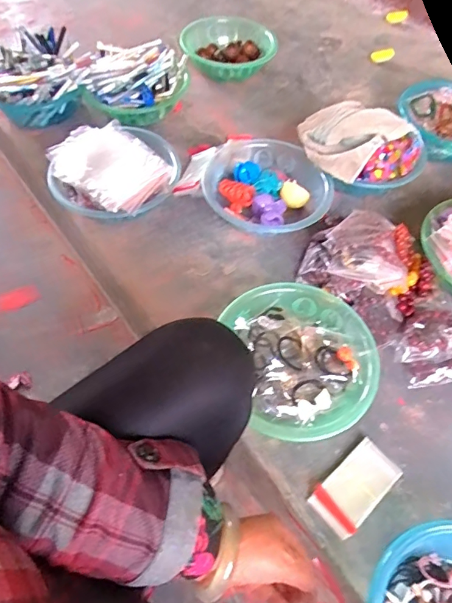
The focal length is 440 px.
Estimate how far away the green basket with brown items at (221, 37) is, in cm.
107.9
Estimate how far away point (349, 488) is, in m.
0.58
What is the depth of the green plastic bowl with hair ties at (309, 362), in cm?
65.3
